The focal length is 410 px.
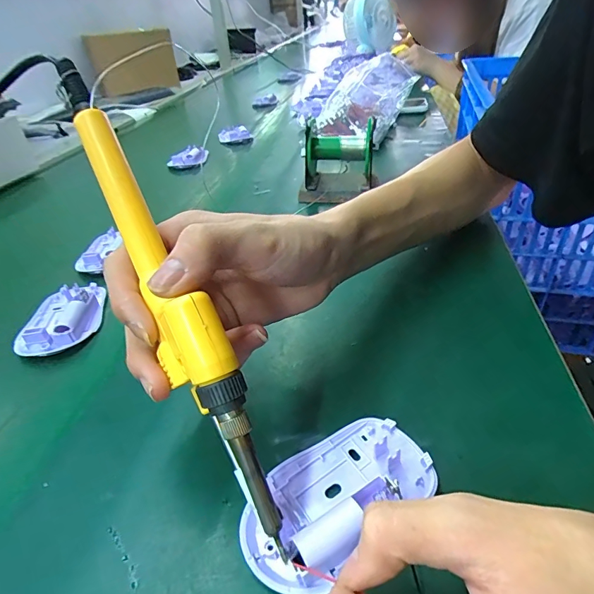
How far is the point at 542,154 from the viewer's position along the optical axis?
0.306m

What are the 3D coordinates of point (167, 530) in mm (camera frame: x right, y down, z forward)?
(-62, 113, 197)

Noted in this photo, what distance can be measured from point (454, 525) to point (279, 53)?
241.2cm

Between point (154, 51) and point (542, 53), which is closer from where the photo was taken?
point (542, 53)

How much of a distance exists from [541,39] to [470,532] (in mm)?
319

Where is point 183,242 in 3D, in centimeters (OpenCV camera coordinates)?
(-4.7, -2.3, 17.1)

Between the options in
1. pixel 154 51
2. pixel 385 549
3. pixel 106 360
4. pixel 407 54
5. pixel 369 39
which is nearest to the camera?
pixel 385 549

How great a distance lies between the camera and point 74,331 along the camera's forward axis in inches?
12.31

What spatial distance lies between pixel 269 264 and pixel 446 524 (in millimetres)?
127

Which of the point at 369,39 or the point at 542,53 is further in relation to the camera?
the point at 369,39

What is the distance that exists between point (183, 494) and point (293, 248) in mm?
140

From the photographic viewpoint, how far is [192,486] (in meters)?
0.216

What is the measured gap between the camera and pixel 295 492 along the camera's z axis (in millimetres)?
206

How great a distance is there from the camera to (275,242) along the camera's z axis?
19.5 centimetres

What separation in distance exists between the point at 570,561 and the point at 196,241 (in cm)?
16.8

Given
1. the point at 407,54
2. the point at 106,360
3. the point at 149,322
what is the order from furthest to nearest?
the point at 407,54 > the point at 106,360 > the point at 149,322

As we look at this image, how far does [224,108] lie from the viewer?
1.374 meters

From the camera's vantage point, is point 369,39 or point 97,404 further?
point 369,39

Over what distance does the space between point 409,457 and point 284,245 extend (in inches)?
4.96

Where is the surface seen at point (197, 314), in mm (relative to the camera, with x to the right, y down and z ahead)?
(-39, 7, 162)

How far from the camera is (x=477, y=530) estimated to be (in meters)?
0.140

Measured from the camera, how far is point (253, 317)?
0.804 feet

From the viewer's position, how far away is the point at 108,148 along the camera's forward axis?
200mm
